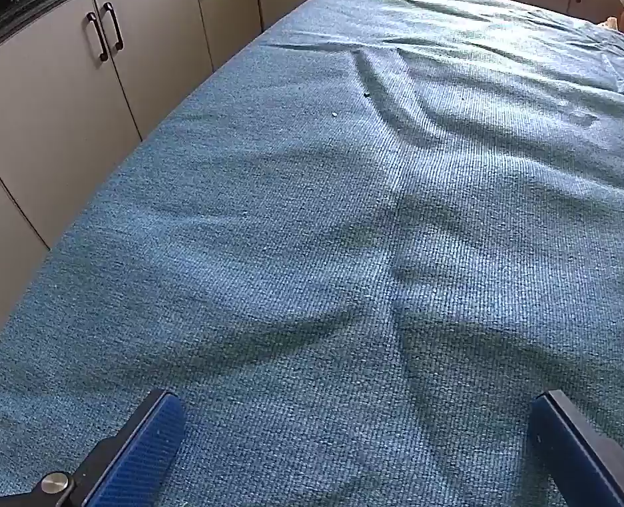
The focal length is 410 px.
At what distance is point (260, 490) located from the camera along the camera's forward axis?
96mm

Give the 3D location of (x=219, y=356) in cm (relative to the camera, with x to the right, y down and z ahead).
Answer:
(-2.9, 3.1, 12.3)

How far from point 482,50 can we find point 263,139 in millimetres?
188

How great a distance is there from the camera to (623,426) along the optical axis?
0.303 feet

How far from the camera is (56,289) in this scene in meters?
0.145

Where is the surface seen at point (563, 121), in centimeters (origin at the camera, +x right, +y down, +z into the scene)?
(14.2, -7.9, 19.5)

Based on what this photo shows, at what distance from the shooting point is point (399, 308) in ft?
0.421

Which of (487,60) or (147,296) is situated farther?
(487,60)

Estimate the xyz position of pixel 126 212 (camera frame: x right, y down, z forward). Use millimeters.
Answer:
(-83, -19, 169)

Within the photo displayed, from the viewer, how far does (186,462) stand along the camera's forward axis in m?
0.102

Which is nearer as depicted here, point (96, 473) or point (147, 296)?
point (96, 473)

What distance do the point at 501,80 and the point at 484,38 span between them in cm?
8.4

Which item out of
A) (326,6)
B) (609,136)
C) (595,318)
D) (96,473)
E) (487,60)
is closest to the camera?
(96,473)

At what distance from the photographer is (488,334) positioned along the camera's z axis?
119 mm

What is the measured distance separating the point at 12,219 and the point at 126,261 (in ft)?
2.441

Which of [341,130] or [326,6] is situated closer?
[341,130]

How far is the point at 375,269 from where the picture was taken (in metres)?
0.139

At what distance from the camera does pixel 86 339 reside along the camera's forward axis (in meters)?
0.129

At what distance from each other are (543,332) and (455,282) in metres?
0.035

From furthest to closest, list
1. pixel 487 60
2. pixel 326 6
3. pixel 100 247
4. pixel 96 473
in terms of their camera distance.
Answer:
pixel 326 6 → pixel 487 60 → pixel 100 247 → pixel 96 473

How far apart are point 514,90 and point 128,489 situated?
10.50 inches

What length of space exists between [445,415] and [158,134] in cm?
19.4

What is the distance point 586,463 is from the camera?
66 millimetres
